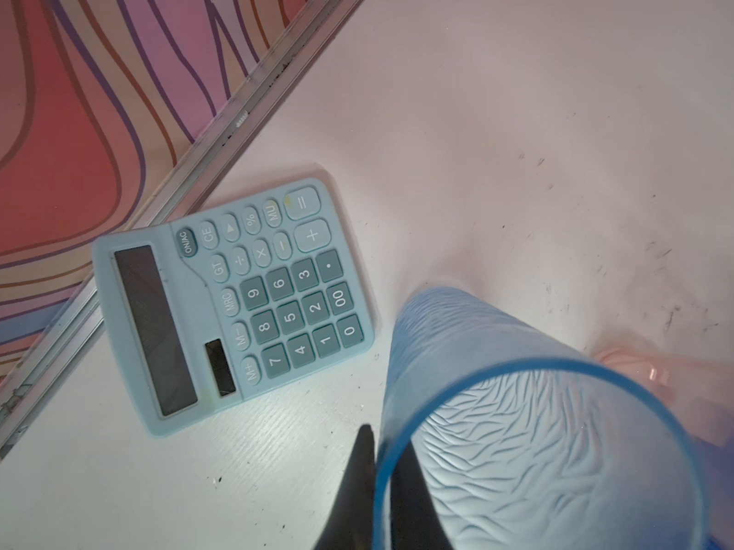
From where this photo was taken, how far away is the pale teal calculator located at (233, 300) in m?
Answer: About 0.202 metres
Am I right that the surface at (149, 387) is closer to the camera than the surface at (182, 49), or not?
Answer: Yes
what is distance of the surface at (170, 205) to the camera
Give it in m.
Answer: About 0.279 metres
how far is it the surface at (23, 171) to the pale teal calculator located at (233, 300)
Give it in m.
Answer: About 0.143 metres
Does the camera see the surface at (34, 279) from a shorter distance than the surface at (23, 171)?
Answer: No
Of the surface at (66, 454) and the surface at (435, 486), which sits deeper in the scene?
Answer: The surface at (66, 454)
